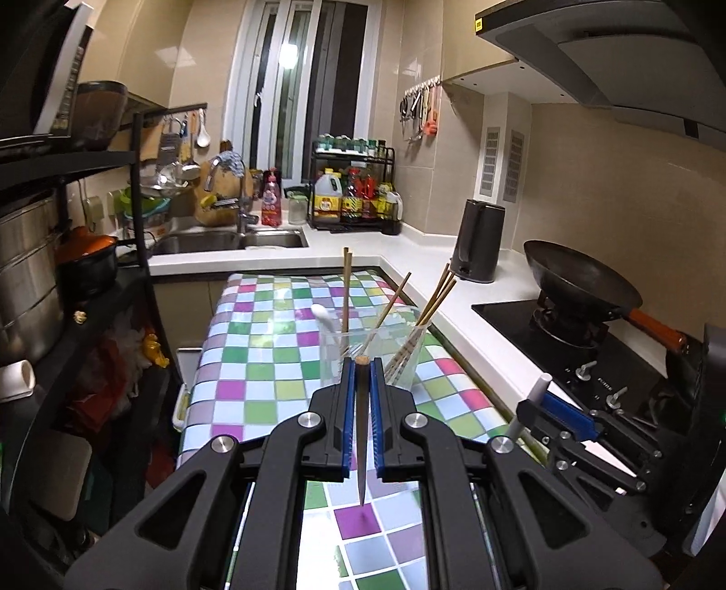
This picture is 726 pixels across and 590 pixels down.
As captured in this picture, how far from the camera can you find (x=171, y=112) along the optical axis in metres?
0.904

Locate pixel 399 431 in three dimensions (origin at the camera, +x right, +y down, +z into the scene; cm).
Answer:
(1.1, 4.2, 7.9)

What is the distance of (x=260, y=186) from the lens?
1230mm

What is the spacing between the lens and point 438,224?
1086mm

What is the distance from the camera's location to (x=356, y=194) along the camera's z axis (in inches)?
48.99

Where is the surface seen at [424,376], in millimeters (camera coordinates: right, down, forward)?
(110, 147, 485)

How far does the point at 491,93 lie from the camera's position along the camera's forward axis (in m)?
0.830

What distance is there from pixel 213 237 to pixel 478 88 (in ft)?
4.322

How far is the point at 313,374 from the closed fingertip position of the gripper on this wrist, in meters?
0.367

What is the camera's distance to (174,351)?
87.0 cm

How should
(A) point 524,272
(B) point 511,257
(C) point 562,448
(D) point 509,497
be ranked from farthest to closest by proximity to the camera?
(B) point 511,257, (A) point 524,272, (C) point 562,448, (D) point 509,497

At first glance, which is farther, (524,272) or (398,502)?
(524,272)

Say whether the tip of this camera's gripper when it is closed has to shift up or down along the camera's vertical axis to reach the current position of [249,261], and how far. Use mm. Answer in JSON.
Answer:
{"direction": "up", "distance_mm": 141}

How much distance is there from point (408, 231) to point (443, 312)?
2.191 feet

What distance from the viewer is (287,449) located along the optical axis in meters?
0.066

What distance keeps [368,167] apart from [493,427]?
127.7 centimetres

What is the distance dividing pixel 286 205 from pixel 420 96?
2.758 feet

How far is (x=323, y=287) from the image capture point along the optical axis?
767mm

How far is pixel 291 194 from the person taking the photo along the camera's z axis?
132.8cm

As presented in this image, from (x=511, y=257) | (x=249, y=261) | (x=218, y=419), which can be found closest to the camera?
(x=218, y=419)

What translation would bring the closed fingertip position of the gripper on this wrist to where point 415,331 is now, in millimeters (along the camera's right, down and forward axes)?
(70, 13, 241)

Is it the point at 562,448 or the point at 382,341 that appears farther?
the point at 382,341

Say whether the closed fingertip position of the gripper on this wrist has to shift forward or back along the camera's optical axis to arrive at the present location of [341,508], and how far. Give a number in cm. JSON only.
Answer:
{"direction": "forward", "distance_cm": 12.6}

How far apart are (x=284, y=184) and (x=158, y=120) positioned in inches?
31.79

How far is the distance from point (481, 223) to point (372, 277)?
0.372 meters

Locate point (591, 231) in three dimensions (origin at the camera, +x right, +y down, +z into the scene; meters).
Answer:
(0.759, -0.214, 0.685)
